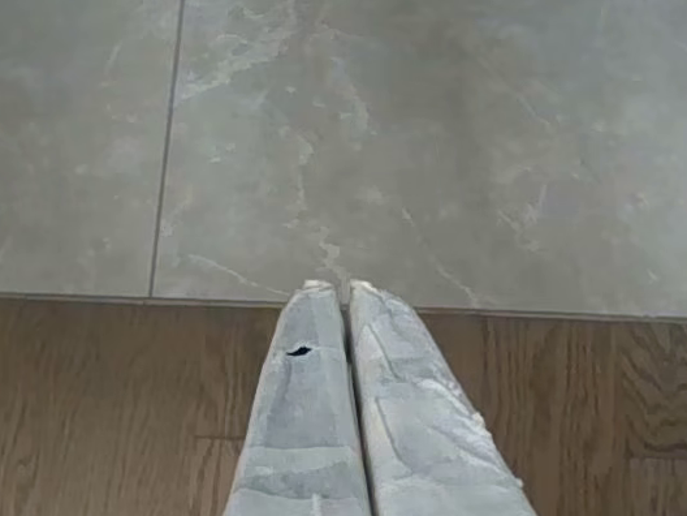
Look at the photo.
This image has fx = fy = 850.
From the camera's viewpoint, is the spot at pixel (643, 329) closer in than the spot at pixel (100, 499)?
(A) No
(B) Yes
A
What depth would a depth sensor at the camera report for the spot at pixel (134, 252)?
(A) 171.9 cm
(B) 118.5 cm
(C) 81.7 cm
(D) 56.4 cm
C
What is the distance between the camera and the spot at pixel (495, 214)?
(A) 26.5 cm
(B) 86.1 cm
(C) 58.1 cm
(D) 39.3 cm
B
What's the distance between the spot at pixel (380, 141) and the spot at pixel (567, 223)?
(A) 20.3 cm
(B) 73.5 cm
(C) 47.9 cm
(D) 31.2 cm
A
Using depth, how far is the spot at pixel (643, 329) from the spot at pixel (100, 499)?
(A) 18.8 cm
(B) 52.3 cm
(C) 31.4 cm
B
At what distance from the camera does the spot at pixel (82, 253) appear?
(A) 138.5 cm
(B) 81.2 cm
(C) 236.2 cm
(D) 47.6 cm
B
